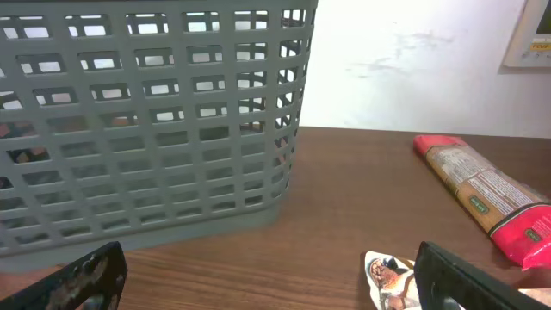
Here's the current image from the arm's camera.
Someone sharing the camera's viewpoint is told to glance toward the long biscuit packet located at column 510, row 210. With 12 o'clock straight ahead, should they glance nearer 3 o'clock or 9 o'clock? 3 o'clock
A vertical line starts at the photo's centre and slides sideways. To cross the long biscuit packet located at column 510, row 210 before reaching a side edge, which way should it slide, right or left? right
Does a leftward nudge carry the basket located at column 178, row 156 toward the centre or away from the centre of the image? away from the centre
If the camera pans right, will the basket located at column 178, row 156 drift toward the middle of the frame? no
